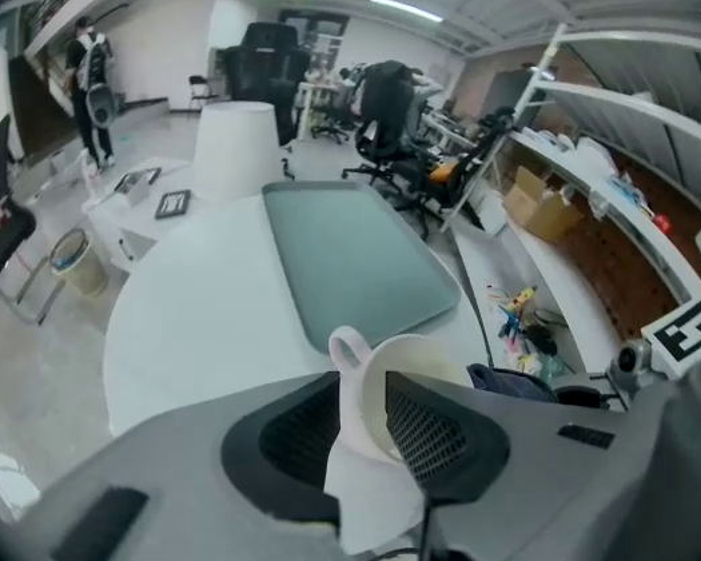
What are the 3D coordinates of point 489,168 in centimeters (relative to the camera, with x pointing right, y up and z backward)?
(108.1, 87.6, -125.7)

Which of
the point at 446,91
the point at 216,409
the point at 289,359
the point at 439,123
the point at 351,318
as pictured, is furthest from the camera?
the point at 446,91

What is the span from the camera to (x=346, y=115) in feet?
7.90

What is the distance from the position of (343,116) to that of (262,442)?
337.4 centimetres

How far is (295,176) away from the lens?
5.638 feet

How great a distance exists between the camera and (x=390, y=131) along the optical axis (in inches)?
54.50

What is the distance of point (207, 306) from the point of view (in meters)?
0.21

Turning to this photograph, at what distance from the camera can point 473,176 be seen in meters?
1.29

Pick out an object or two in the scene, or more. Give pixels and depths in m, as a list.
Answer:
- round counter (203, 309): 0.203 m

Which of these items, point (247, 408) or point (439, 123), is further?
point (439, 123)

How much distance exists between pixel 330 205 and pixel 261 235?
148 millimetres

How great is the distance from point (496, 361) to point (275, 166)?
1.13 m

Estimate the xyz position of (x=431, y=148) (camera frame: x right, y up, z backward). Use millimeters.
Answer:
(680, 1120, -1450)

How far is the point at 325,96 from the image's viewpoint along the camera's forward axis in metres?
2.28

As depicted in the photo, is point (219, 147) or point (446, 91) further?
point (446, 91)

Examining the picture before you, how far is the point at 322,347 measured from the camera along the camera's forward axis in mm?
209

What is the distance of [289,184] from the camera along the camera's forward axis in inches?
14.38

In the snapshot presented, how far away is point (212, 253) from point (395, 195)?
1.91m
